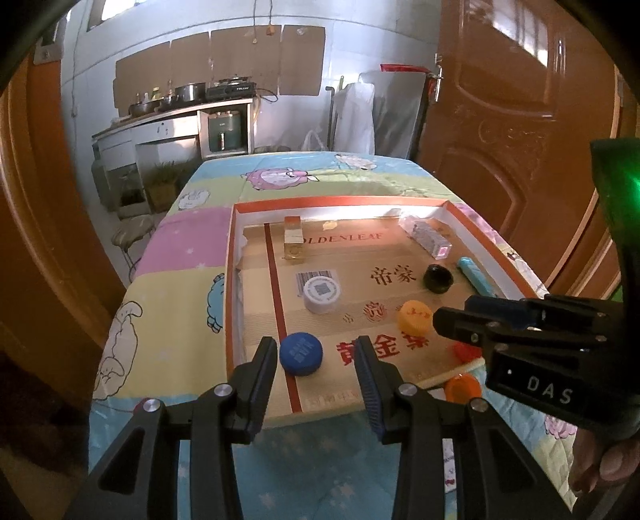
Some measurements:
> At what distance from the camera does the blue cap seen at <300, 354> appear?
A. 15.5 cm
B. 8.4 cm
A.
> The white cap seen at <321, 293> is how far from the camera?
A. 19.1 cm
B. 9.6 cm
A.
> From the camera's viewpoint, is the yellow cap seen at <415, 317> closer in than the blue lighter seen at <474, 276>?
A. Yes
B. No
A.
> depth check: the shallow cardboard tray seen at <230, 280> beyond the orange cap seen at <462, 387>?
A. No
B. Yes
B.
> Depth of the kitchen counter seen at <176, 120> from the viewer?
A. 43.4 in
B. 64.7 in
A.
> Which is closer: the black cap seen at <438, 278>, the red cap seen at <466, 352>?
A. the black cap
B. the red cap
B.
